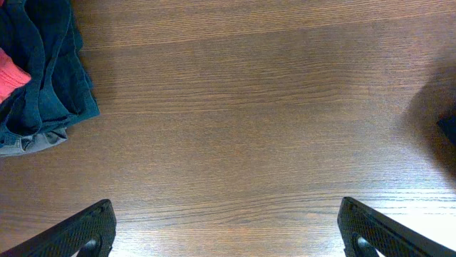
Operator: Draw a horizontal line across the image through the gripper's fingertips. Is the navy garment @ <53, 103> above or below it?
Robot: above
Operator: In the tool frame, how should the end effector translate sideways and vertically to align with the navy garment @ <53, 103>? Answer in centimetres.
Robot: 22.4 left and 2.7 down
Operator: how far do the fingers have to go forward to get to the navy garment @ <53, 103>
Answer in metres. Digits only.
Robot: 0.207
